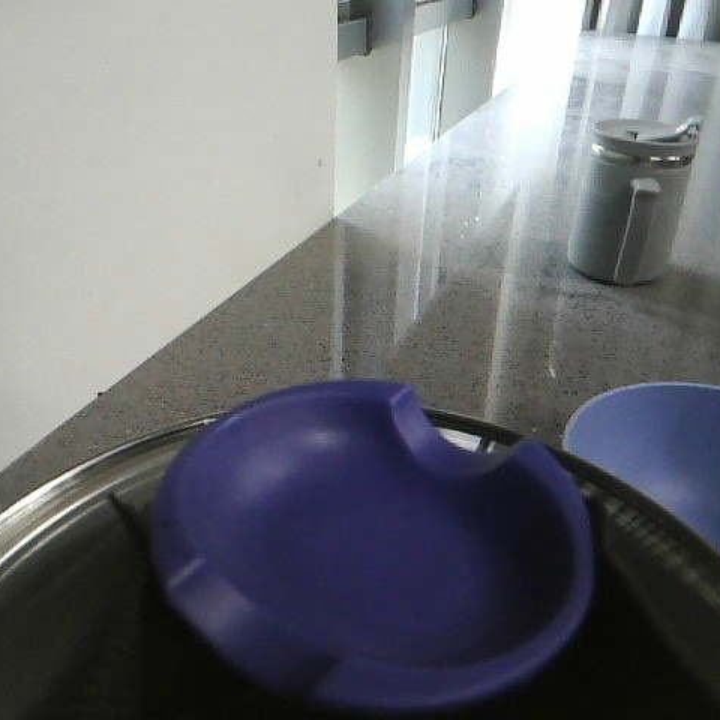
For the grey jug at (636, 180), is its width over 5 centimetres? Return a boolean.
true
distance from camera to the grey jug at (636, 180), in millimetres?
~585 millimetres
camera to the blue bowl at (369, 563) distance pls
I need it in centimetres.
~10.8 centimetres
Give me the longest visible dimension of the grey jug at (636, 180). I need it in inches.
~5.4 inches
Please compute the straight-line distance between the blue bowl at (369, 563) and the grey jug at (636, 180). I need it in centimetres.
~54.1 centimetres
